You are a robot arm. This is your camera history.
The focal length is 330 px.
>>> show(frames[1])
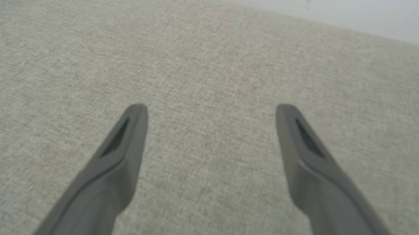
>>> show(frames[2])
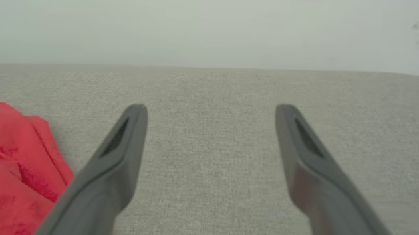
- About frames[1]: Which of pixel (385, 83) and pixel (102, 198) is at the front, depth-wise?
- Pixel (102, 198)
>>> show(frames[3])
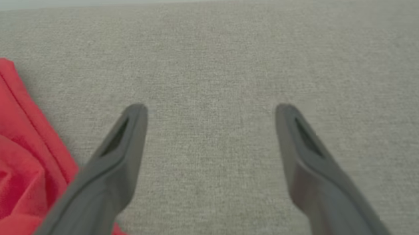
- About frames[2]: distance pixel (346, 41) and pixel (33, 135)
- 21.1 in
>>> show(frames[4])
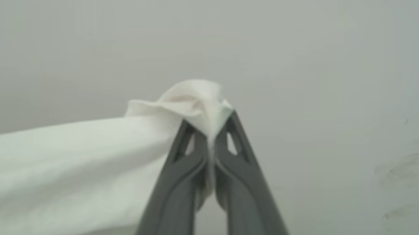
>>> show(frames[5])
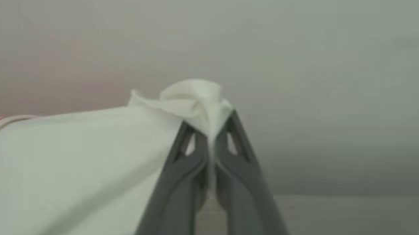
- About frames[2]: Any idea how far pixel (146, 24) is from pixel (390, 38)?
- 17.9 in
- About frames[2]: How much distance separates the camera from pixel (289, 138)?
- 3.7 in
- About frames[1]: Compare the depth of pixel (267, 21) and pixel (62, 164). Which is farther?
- Pixel (267, 21)
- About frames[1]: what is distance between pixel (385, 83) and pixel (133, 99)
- 6.2 in
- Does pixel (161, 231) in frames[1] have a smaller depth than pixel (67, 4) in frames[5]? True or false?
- True
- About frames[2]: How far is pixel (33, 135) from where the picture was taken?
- 11.4 in
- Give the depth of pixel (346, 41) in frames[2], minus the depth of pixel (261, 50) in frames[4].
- 7.5 in
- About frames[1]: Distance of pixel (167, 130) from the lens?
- 6.6 in
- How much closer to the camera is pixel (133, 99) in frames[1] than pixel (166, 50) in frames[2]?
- 17.6 in
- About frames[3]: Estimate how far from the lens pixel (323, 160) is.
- 3.3 in
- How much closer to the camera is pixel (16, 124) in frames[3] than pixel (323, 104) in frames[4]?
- 9.0 in
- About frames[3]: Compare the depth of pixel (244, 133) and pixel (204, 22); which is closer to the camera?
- Pixel (244, 133)
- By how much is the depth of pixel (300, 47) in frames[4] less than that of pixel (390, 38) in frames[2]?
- 7.2 in
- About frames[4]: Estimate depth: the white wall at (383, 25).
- 15.5 in
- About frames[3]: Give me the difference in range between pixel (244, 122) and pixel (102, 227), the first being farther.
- 6.7 in
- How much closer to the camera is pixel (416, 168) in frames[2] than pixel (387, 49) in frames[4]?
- 4.0 in
